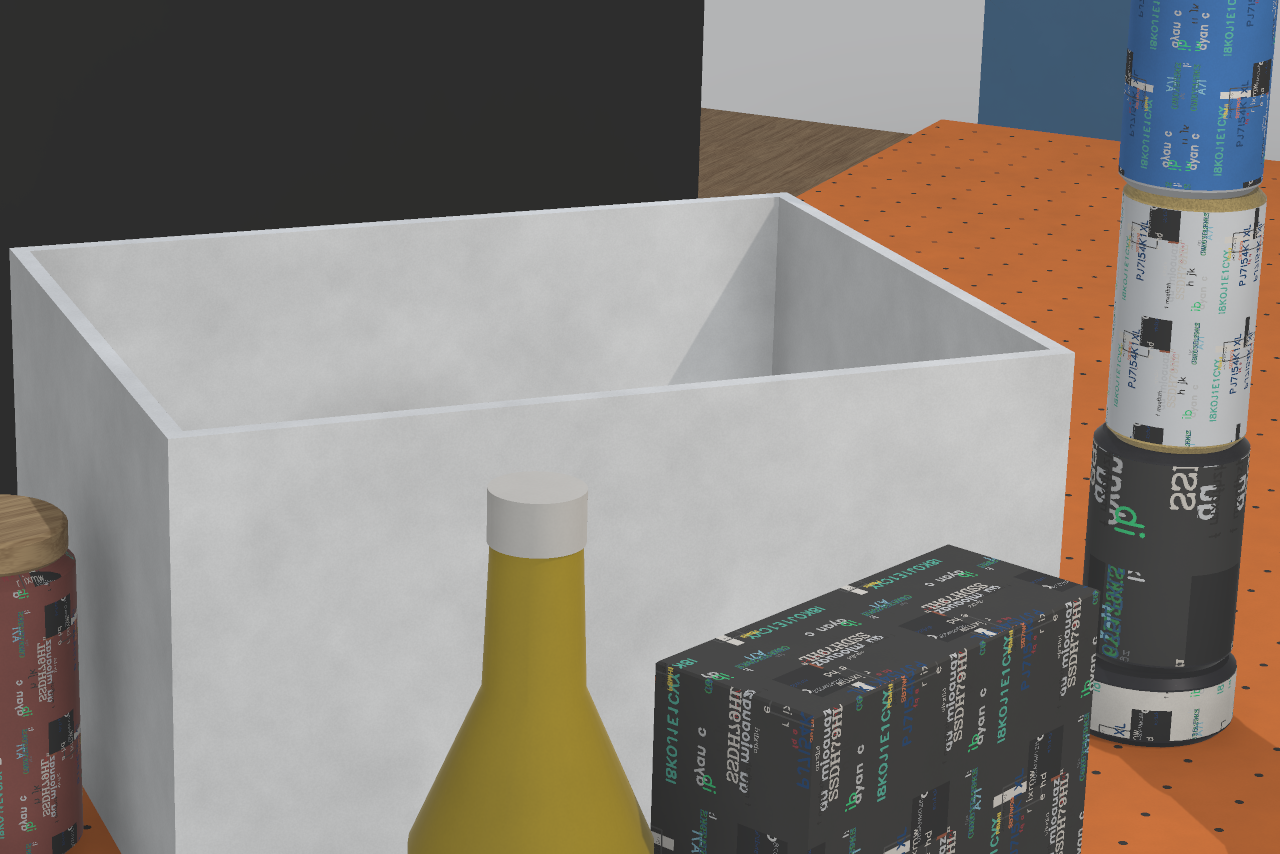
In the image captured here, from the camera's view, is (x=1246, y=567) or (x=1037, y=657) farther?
(x=1246, y=567)

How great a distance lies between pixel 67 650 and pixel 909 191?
1.346 meters

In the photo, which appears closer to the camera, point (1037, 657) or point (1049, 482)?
point (1037, 657)

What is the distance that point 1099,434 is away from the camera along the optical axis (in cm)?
154.4

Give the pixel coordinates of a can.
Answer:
(1184, 320)

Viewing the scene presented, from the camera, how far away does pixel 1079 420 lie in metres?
2.038

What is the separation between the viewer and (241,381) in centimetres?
157.4

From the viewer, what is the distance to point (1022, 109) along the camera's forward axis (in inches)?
135.85

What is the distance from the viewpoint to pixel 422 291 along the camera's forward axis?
5.237ft

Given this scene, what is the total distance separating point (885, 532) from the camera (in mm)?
1392

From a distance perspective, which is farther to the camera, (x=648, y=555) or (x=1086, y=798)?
(x=1086, y=798)

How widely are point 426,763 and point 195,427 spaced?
298mm

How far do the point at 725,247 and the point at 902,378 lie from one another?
296 mm

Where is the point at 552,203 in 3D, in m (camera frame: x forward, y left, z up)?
(2.724, 0.073, 0.188)

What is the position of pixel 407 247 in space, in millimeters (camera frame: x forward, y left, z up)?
(1586, 114, 88)

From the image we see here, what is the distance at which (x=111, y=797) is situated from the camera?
1.417 metres

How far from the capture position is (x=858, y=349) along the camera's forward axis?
5.199ft

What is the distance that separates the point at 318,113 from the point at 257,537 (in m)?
1.103
